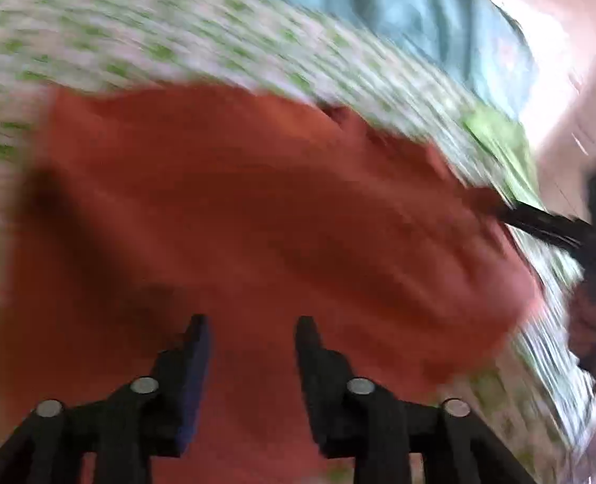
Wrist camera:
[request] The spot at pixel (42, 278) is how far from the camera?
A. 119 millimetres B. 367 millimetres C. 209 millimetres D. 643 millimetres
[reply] A.
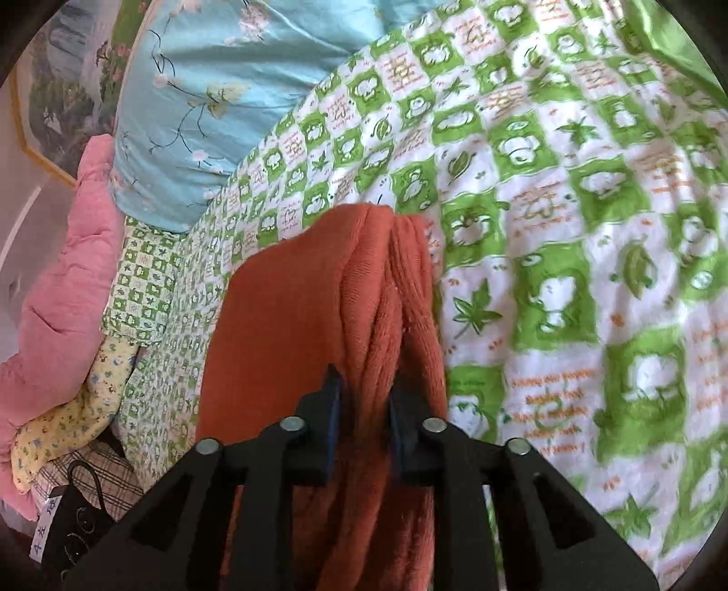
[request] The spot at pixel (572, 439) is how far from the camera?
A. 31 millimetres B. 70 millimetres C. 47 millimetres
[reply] B.
